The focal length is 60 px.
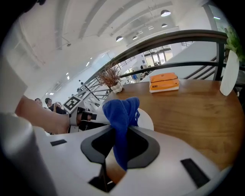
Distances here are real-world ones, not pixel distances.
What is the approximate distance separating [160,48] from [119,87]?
7190 millimetres

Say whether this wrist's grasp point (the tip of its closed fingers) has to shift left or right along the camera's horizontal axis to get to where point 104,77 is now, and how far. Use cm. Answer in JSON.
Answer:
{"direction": "left", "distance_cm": 14.4}

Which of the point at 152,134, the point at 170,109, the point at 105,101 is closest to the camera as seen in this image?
the point at 152,134

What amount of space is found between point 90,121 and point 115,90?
0.395 m

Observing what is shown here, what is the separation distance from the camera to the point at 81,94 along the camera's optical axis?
1.804m

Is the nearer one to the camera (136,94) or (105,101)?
(136,94)

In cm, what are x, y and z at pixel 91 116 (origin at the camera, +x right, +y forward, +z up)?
(-10.0, 16.9, -6.2)

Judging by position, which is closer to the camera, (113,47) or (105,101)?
(105,101)

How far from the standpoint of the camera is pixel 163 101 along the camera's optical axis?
245 millimetres

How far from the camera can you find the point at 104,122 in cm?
17.0

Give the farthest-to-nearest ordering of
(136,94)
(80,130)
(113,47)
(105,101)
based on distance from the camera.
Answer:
(113,47) > (105,101) > (136,94) > (80,130)

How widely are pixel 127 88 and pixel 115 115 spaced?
445 millimetres

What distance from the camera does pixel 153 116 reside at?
225 mm

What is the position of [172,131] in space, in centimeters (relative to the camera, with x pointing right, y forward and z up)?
(17.5, 14.7, -11.8)

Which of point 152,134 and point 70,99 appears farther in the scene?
point 70,99

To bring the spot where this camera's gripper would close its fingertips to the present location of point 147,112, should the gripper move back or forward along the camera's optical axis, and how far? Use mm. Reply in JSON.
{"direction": "forward", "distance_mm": 151}

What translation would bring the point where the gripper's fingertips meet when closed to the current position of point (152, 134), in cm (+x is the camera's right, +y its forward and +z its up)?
(4.6, -4.2, 0.4)

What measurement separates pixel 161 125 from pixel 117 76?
1.466 feet

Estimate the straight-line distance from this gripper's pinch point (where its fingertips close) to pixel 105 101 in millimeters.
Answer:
469

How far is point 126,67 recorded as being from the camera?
546.5 cm

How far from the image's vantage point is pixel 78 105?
16.0 cm

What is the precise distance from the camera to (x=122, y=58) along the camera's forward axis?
50.8 cm

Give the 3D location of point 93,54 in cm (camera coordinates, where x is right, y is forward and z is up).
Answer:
(-233.2, 370.1, 343.8)

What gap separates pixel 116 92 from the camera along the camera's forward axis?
0.549 metres

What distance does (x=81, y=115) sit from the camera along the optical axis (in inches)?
6.32

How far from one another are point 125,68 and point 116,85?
18.467ft

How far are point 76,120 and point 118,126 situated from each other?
14.3 cm
